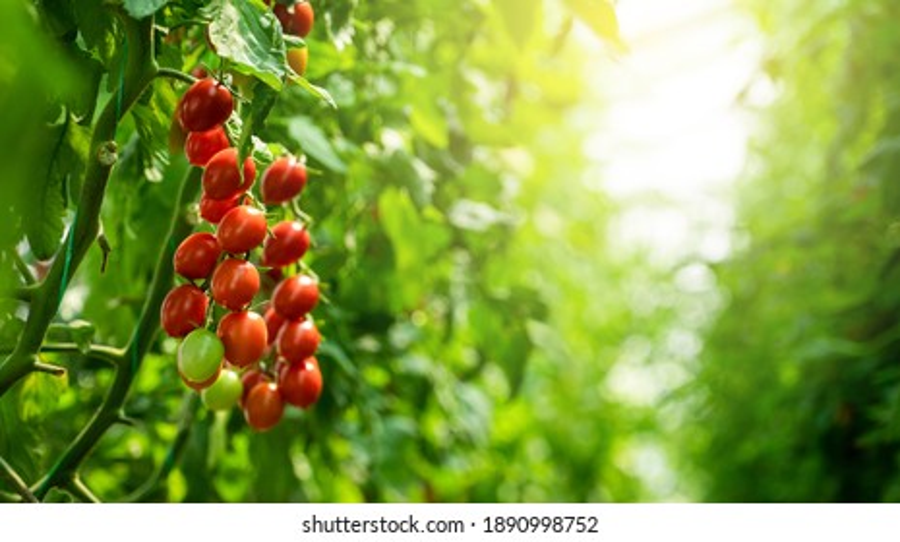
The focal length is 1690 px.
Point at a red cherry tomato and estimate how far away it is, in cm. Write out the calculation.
Position in the image: (242, 337)
Edge pixels: (240, 312), (246, 364)
Size in the image = sqrt((246 - 240)^2 + (364 - 312)^2) = 52 px
Physical size: about 3.5 cm
Depth = focal length * physical size / size in the image = 1690 * 3.5 / 52 = 113.8 cm
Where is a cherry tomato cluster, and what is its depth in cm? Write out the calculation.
Position in the image: (235, 275)
Edge pixels: (215, 82), (262, 430)
Size in the image = sqrt((262 - 215)^2 + (430 - 82)^2) = 351 px
Physical size: about 23.5 cm
Depth = focal length * physical size / size in the image = 1690 * 23.5 / 351 = 113.1 cm
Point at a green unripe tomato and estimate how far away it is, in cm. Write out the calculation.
Position in the image: (200, 355)
Edge pixels: (190, 380), (210, 331)
Size in the image = sqrt((210 - 190)^2 + (380 - 331)^2) = 53 px
Physical size: about 3.4 cm
Depth = focal length * physical size / size in the image = 1690 * 3.4 / 53 = 108.4 cm
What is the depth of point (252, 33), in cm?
98.2
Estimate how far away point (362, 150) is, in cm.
159.9
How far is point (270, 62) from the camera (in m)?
0.975
